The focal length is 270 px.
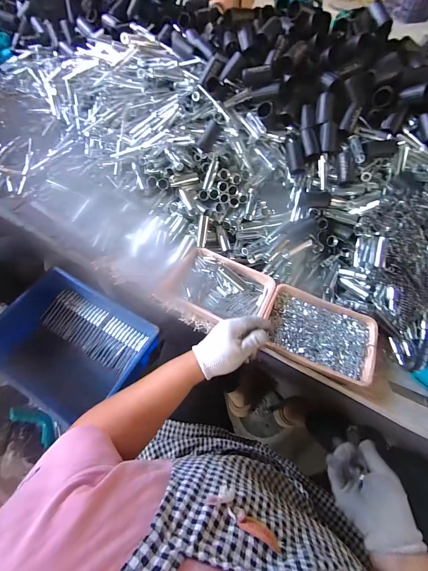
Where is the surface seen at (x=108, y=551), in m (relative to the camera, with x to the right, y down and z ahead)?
(-0.070, 0.174, 0.179)

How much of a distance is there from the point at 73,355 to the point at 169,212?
543 mm

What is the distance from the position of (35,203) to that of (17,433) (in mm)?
594

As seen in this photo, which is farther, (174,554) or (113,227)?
(113,227)

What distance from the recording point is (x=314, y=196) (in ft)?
1.946

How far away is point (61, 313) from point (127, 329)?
22.1 cm

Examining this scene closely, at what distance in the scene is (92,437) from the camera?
310 mm

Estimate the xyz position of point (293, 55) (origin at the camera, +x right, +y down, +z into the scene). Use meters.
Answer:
(0.160, -0.467, 0.527)

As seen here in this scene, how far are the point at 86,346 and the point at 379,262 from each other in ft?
2.606

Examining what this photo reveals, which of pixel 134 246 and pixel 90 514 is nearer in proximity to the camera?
pixel 90 514

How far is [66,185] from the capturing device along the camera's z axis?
0.668 m

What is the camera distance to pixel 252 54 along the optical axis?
1.849ft

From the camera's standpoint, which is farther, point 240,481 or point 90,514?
point 240,481

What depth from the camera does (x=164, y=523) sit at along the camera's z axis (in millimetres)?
209

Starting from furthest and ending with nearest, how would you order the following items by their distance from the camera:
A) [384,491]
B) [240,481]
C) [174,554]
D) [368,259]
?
[368,259] → [384,491] → [240,481] → [174,554]

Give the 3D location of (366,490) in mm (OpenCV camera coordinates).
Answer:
(219, 294, 402)

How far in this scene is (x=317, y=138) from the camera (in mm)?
563

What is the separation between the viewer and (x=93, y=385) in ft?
2.594

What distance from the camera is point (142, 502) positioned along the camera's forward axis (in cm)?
22.4

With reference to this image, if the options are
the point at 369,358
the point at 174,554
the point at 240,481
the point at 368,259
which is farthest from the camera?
the point at 368,259

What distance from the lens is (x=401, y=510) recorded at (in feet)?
1.231

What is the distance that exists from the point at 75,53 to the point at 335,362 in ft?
3.215

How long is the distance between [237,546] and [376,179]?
680 millimetres
